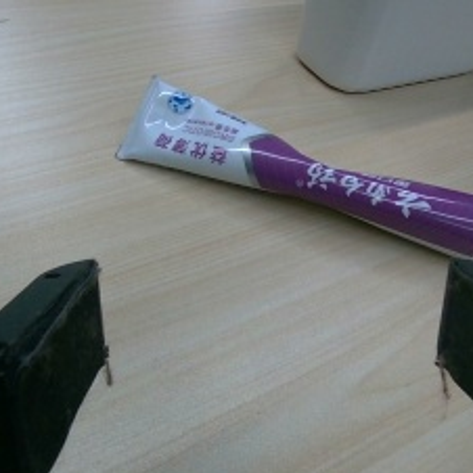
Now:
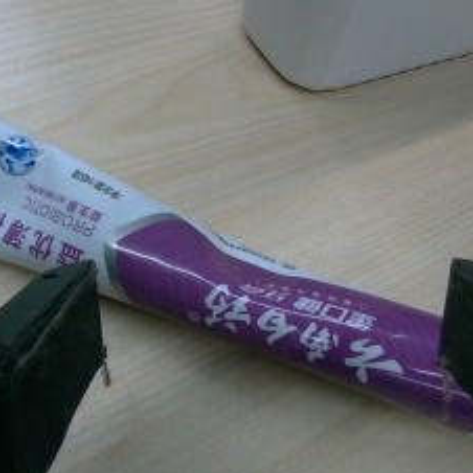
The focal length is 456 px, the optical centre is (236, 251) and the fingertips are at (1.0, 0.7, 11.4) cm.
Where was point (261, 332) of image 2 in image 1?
[342, 188]
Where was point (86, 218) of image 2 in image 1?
[228, 132]
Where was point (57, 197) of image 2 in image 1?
[208, 123]
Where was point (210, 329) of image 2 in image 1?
[309, 191]
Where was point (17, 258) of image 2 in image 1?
[180, 161]
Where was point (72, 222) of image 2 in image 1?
[219, 135]
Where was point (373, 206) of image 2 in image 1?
[399, 155]
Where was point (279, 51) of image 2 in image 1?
[325, 65]
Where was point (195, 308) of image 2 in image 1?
[301, 177]
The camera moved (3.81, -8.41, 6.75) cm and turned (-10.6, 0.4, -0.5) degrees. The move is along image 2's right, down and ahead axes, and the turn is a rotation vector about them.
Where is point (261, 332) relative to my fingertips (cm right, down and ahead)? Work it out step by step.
Same point in image 1: (342, 188)
Lens distortion: small
Corrected for the turn = (342, 188) rotated by (10.6, -0.4, 0.5) degrees = (344, 100)
Disparity in y = 100 − 332 = -232 px
Pixels from centre = 100 − 251 = -151 px
Depth = (focal length × move down − pixels from centre × move ahead) ÷ disparity = (456 × (-8.41) − (-151) × 6.75) ÷ (-232) = (-3834.96 − (-1019.25)) ÷ (-232) = -2815.71 ÷ (-232) = 12.1 cm
Right of the camera = (x − centre x) × depth ÷ focal length = (261 − 236) × 12.1 ÷ 456 = 0.7 cm
Down from the camera = (y − centre y) × depth ÷ focal length = (332 − 251) × 12.1 ÷ 456 = 2.1 cm
From the fingertips = (right, down, depth) − fingertips = (0.7, 2.1, 12.1) − (1.0, 0.7, 11.4) = (-0.3, 1.4, 0.7) cm
Between the fingers? maybe
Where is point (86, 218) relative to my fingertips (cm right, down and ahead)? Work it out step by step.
Same point in image 1: (228, 132)
Lens distortion: small
Corrected for the turn = (228, 132) rotated by (10.6, -0.4, 0.5) degrees = (226, 36)
Disparity in y = 36 − 218 = -182 px
Pixels from centre = 36 − 251 = -215 px
Depth = (focal length × move down − pixels from centre × move ahead) ÷ disparity = (456 × (-8.41) − (-215) × 6.75) ÷ (-182) = (-3834.96 − (-1451.25)) ÷ (-182) = -2383.71 ÷ (-182) = 13.1 cm
Right of the camera = (x − centre x) × depth ÷ focal length = (86 − 236) × 13.1 ÷ 456 = -4.3 cm
Down from the camera = (y − centre y) × depth ÷ focal length = (218 − 251) × 13.1 ÷ 456 = -0.9 cm
From the fingertips = (right, down, depth) − fingertips = (-4.3, -0.9, 13.1) − (1.0, 0.7, 11.4) = (-5.3, -1.6, 1.7) cm
Between the fingers? no
